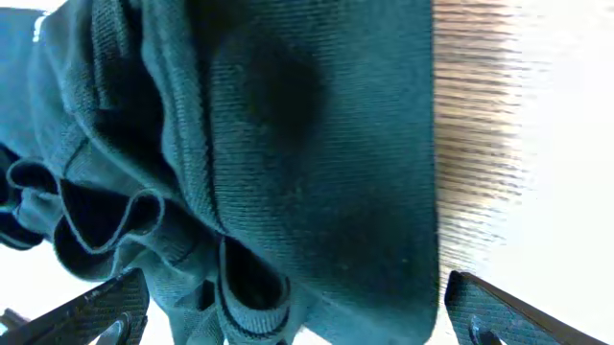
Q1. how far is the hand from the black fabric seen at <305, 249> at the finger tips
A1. Roughly 21 mm.

